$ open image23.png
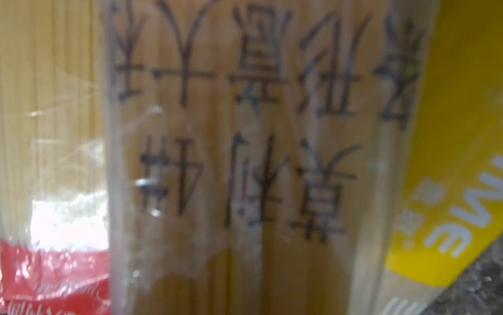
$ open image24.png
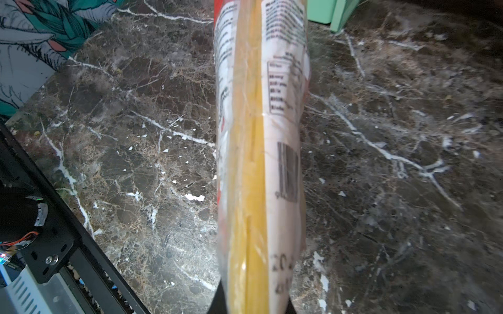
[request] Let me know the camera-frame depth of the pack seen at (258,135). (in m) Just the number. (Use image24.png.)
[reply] 0.072
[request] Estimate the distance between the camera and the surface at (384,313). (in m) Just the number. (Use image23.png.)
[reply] 0.127
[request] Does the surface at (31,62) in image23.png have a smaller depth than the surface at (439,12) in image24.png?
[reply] yes
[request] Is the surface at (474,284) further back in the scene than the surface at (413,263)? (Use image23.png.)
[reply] yes
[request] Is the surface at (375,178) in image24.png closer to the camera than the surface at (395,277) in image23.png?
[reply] no
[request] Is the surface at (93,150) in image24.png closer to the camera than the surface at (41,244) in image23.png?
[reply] no
